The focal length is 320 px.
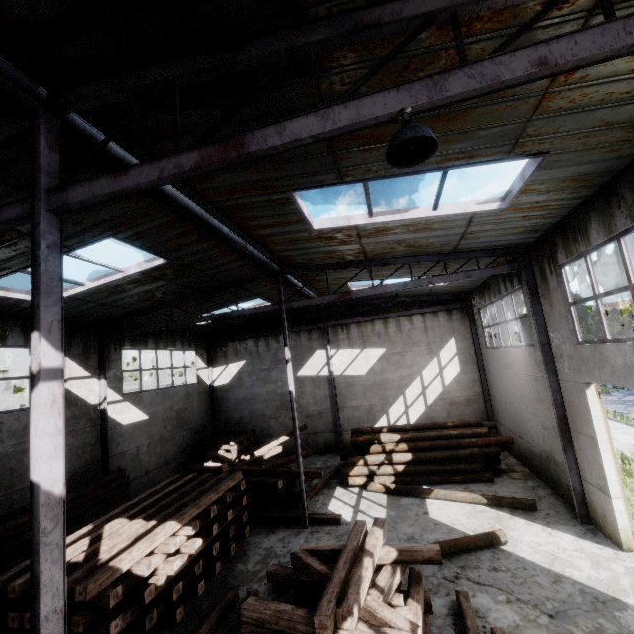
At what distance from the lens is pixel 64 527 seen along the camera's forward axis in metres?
3.27

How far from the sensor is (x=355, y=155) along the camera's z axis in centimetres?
516

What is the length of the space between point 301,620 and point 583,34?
7.07 metres

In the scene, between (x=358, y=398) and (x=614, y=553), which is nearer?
(x=614, y=553)

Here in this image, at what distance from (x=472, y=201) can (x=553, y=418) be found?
24.1 feet

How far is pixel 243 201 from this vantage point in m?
6.59

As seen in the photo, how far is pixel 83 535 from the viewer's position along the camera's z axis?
7234 millimetres

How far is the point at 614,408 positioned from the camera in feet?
68.2

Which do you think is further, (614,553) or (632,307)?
(632,307)

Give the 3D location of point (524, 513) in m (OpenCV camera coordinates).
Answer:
(6.20, 5.86, 9.53)

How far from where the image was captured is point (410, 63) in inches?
140

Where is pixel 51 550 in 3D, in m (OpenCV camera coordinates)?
(-2.62, 2.30, 3.14)

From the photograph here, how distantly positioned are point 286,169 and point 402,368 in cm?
1438

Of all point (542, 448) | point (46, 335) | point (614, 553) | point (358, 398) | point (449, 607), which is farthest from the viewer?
point (358, 398)

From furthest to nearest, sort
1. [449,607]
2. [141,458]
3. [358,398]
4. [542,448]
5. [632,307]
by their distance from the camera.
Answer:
[632,307] > [358,398] > [141,458] > [542,448] > [449,607]

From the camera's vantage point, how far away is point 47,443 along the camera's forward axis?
3257mm

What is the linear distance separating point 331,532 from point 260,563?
2302 mm

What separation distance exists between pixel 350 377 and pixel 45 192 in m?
16.3

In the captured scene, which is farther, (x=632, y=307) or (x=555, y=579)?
(x=632, y=307)

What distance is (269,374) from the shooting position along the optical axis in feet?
64.0

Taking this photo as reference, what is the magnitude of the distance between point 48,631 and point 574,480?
11332 mm

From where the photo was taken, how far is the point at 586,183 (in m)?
6.19

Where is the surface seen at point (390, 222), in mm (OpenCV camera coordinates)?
(1806, -2320, 7806)
